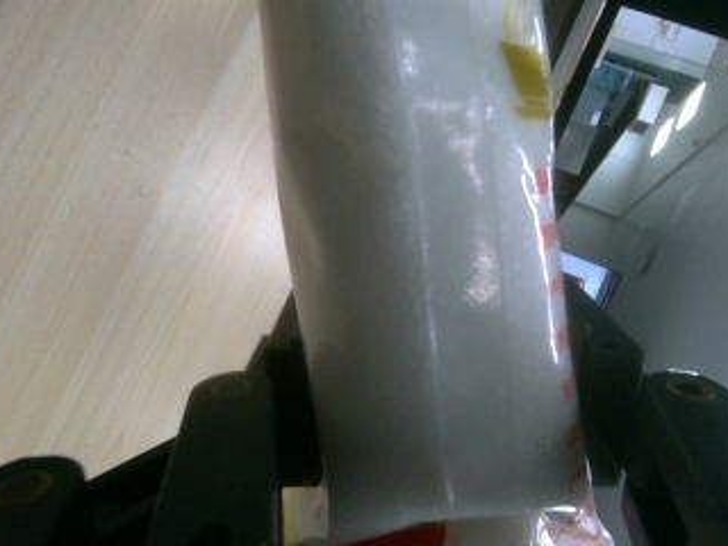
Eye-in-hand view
Q: If you measured from the camera, how much farther would point <80, 226> be than point <442, 476>? Reply in plain English.
A: Point <80, 226> is farther from the camera than point <442, 476> by 14.1 cm.
Q: If you measured from the camera, how much farther would point <55, 301> be than point <449, 456>? Reply in plain English.
A: Point <55, 301> is farther from the camera than point <449, 456> by 14.5 cm.
Q: If you measured from the camera, how much farther would point <92, 258> be than point <201, 506>? Reply in plain English.
A: Point <92, 258> is farther from the camera than point <201, 506> by 17.4 cm.
